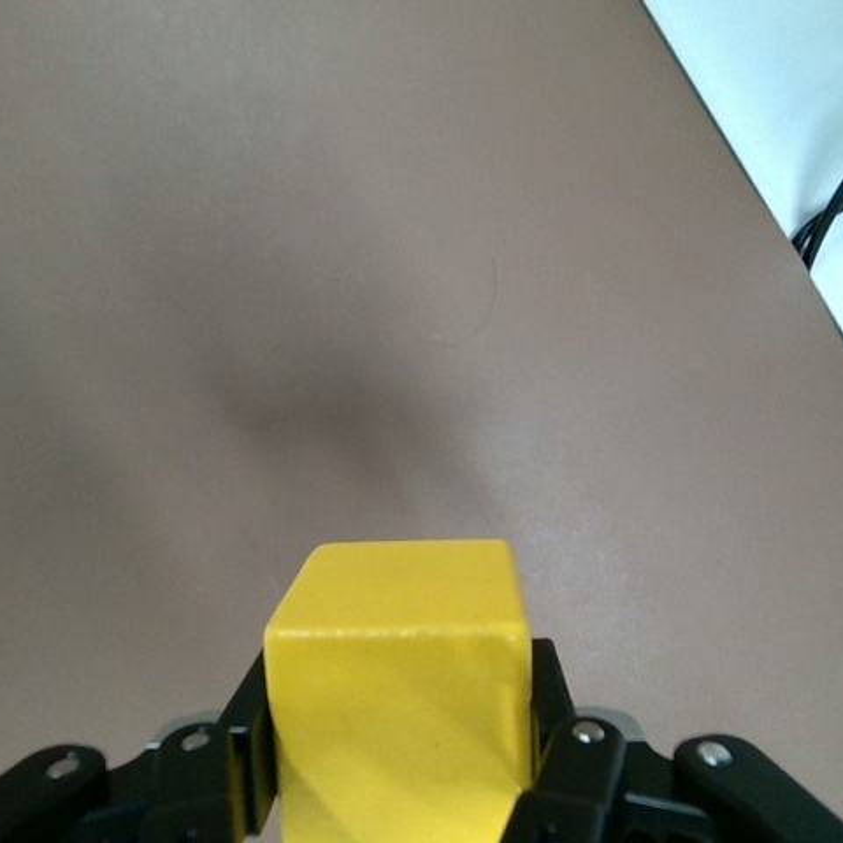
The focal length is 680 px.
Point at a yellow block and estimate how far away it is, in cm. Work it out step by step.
Position in the image: (397, 641)
Opposite edges: (268, 695), (528, 690)
Size in pixels = sqrt((528 - 268)^2 + (695 - 690)^2) = 260 px
True size ≈ 4.8 cm
Distance from the camera = focal length * true size / size in pixels = 680 * 4.8 / 260 = 12.6 cm
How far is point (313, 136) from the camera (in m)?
0.347
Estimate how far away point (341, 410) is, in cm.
34.3
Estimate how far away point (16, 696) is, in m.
0.333
